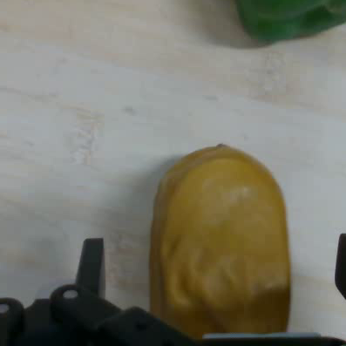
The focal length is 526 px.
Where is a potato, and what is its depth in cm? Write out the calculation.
Location: (221, 243)
Edge pixels: (151, 242), (288, 238)
Size in pixels = √((288 − 151)² + (242 − 238)²) = 137 px
Actual size ≈ 5.1 cm
Distance = focal length × actual size ÷ size in pixels = 526 × 5.1 ÷ 137 = 19.6 cm
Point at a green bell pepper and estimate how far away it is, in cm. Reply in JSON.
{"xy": [306, 5], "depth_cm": 20.1}
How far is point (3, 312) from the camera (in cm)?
12.9
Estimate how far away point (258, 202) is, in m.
0.19
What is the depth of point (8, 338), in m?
0.12
